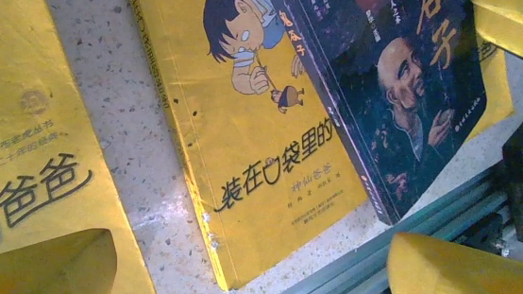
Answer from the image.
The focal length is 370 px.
the aluminium rail at (340, 286) L/R: Right
the dark portrait book at (396, 49) lateral side: Right
axial distance tip to the dark portrait book at (396, 49): 165 millimetres
